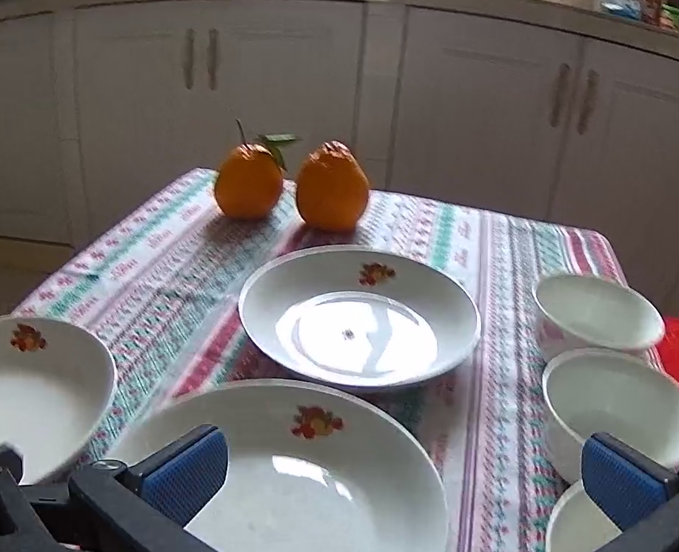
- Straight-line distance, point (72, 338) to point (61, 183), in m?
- Looks like 1.242 meters.
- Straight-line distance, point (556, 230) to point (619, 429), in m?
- Looks like 0.370 meters.
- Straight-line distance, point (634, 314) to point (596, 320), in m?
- Looks like 0.034 meters.
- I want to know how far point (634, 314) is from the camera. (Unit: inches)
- Maybe 15.9 inches.
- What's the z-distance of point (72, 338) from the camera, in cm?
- 36.3 centimeters, roughly.
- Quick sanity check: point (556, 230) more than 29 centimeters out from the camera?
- Yep.
